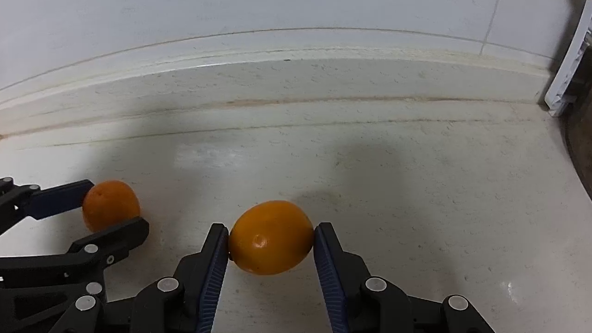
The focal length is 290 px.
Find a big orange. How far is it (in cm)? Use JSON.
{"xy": [270, 239], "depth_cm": 11.1}
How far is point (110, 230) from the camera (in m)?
0.133
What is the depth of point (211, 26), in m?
0.204
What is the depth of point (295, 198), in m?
0.186
